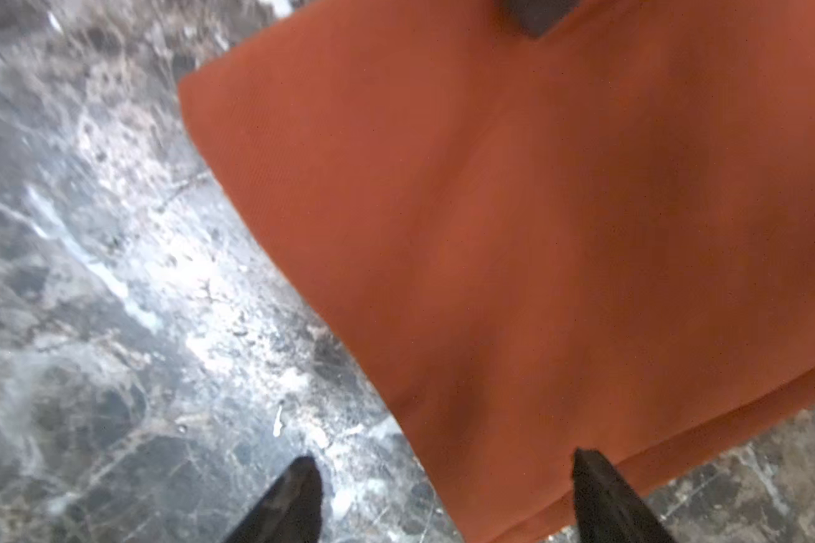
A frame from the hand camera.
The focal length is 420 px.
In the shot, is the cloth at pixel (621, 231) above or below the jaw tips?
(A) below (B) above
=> (B)
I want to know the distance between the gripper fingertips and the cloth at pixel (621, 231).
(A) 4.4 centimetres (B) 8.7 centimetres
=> (B)
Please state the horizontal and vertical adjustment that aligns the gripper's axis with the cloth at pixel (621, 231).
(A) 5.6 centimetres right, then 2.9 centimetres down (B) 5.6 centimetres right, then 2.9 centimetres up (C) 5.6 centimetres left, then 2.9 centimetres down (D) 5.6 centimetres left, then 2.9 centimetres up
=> (B)
